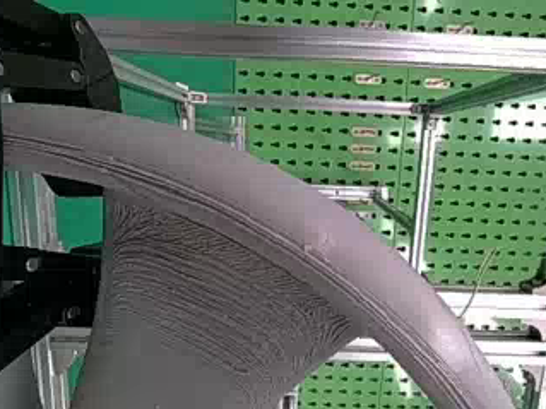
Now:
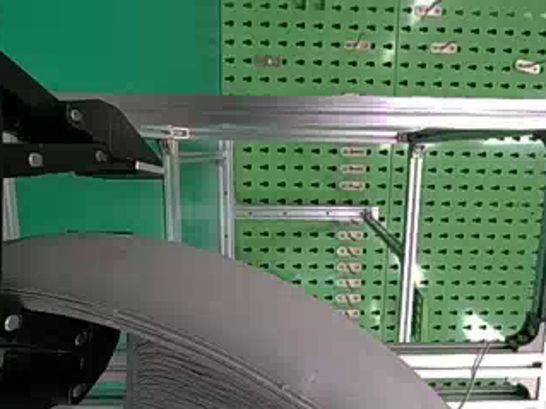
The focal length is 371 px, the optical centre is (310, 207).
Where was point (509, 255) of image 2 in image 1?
[520, 226]
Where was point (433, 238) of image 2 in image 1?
[444, 206]
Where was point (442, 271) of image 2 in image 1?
[451, 239]
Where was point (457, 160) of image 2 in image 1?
[471, 127]
